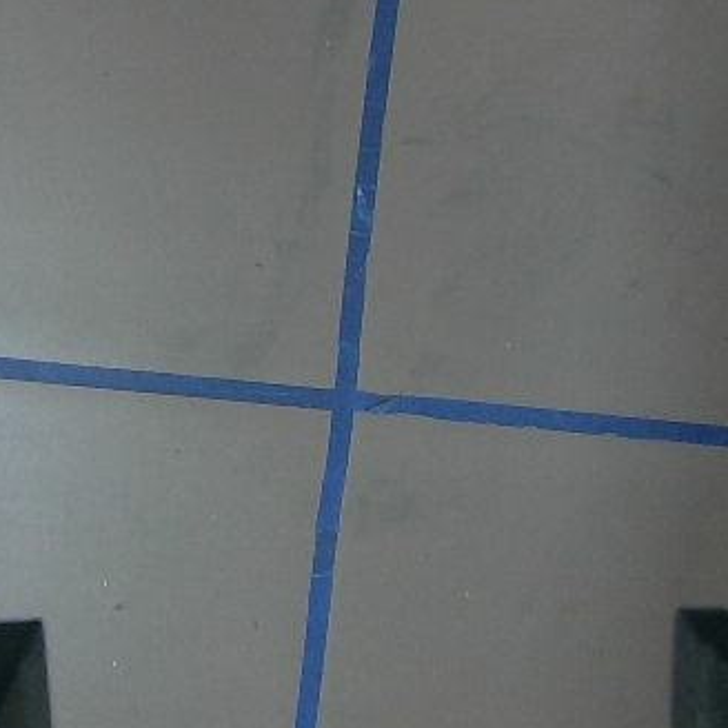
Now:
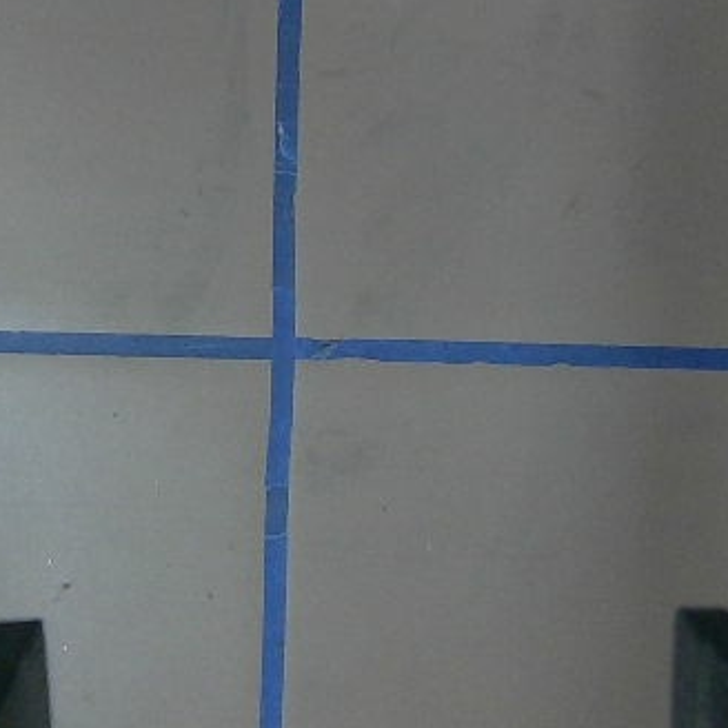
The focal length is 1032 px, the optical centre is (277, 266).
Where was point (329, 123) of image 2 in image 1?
[407, 189]
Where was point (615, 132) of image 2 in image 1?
[683, 217]
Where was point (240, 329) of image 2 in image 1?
[304, 379]
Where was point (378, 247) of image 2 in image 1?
[444, 311]
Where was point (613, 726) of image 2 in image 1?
out of view
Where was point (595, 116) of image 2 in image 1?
[665, 201]
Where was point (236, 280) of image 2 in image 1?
[304, 333]
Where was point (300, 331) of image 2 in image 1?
[361, 385]
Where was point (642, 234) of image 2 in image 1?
[699, 317]
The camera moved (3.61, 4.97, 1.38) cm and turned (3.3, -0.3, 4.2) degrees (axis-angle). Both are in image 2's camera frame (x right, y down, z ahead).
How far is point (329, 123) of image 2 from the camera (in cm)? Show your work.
Match in image 1: (407, 189)
Lens distortion: small
Corrected for the turn = (407, 189) rotated by (-3.3, 0.3, -4.2) degrees = (408, 239)
Shift in y = 239 - 123 = 116 px
Pixels from centre = 239 - 266 = -27 px
Depth = (focal length · move down - pixels from centre · move ahead) / shift = (1032 · 4.97 - (-27) · 1.38) / 116 = (5129.04 - (-37.26)) / 116 = 5166.3 / 116 = 44.5 cm
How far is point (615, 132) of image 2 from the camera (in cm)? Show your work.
Match in image 1: (683, 217)
Lens distortion: small
Corrected for the turn = (683, 217) rotated by (-3.3, 0.3, -4.2) degrees = (686, 247)
Shift in y = 247 - 132 = 115 px
Pixels from centre = 247 - 266 = -19 px
Depth = (focal length · move down - pixels from centre · move ahead) / shift = (1032 · 4.97 - (-19) · 1.38) / 115 = (5129.04 - (-26.22)) / 115 = 5155.26 / 115 = 44.8 cm
